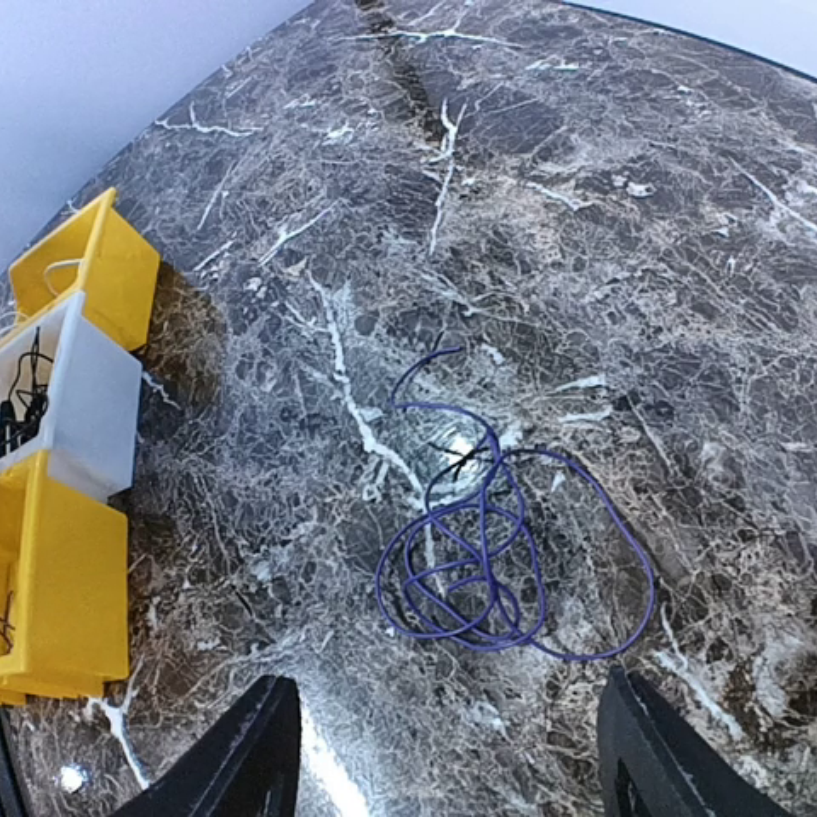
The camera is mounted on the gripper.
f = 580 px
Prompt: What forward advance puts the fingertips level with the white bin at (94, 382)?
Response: 23.5 centimeters

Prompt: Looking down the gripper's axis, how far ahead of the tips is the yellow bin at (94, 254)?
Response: 29.8 centimeters

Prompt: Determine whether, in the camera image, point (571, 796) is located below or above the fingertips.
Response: below

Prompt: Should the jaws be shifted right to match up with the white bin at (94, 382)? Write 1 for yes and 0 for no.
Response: 0

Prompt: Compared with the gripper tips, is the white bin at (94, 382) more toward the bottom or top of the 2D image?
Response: top

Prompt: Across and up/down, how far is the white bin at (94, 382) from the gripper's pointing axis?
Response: 22.4 centimeters to the left and 3.6 centimeters down

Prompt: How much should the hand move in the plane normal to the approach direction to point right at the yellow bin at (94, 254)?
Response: 24.9 centimeters to the left and 3.5 centimeters up

